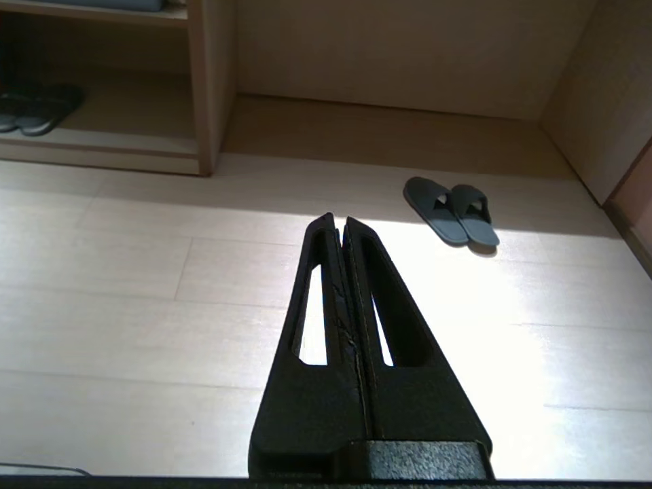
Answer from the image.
* **point (x=125, y=163) z distance from camera:** 1.21 m
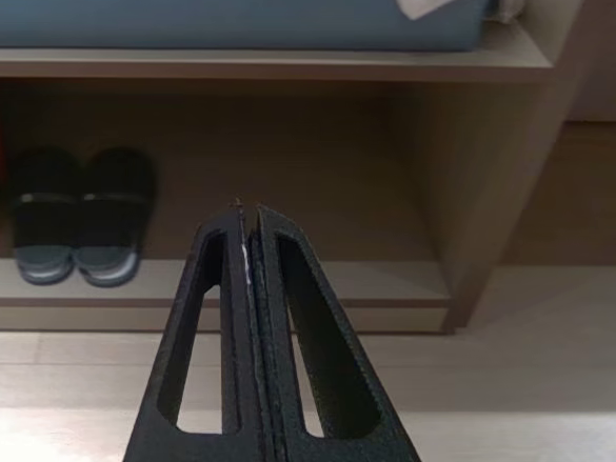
* **point (x=315, y=182) z distance from camera:** 1.12 m
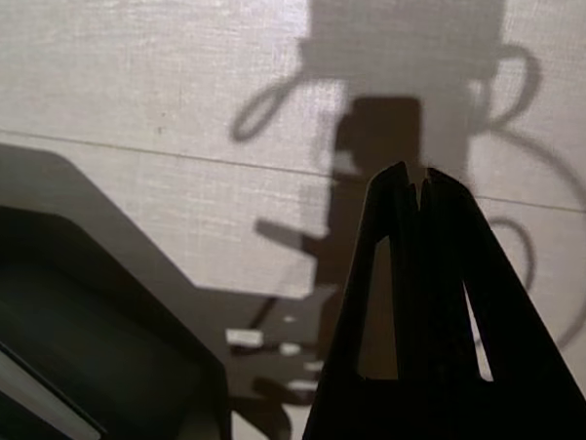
* **point (x=70, y=406) z distance from camera:** 0.34 m
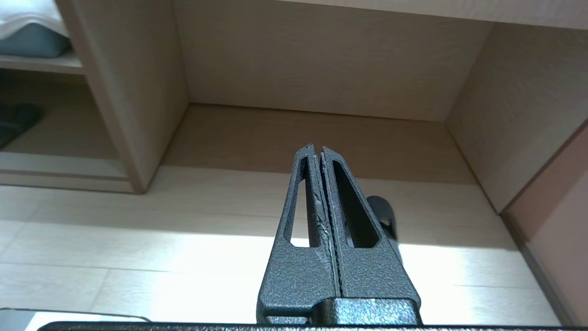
* **point (x=238, y=179) z distance from camera:** 1.02 m
